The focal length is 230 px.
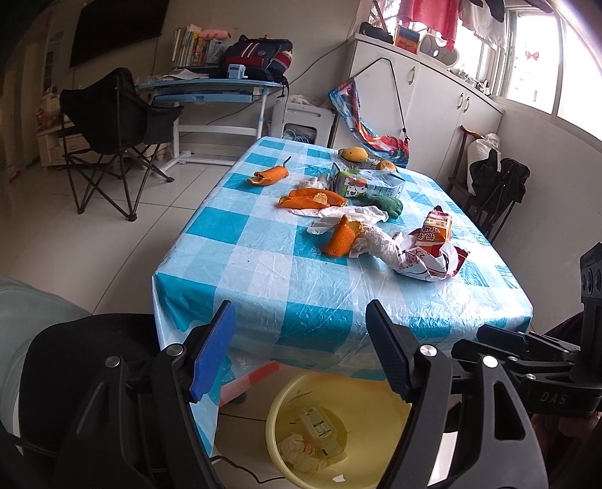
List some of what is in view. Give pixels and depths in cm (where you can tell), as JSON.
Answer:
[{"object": "milk carton", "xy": [361, 182], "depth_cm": 33.6}, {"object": "blue checked table", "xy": [263, 263], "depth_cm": 20.6}, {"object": "black folding chair", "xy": [109, 128]}, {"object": "blue desk", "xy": [211, 87], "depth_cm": 94.8}, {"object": "yellow bin", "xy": [361, 391], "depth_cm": 36.5}]

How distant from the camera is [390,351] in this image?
0.081 meters

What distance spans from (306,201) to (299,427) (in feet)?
1.498

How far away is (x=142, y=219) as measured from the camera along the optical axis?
0.881m

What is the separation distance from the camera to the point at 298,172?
402 millimetres

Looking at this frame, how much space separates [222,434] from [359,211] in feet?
1.772

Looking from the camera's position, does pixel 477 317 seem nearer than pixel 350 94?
Yes

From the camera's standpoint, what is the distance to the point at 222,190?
299 mm

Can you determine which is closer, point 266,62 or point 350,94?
point 266,62

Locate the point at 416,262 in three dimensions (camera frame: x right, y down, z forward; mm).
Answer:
(110, 17, 198)

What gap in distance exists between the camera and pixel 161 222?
892mm

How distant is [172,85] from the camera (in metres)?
0.908

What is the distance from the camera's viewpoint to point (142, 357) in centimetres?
13.9

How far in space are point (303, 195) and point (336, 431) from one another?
1.559 feet

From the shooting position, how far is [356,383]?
36.1cm

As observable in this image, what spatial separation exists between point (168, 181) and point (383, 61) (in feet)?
4.739

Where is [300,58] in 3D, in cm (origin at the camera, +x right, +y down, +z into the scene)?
(0.3, -120.6, 115.1)

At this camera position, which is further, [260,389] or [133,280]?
[133,280]
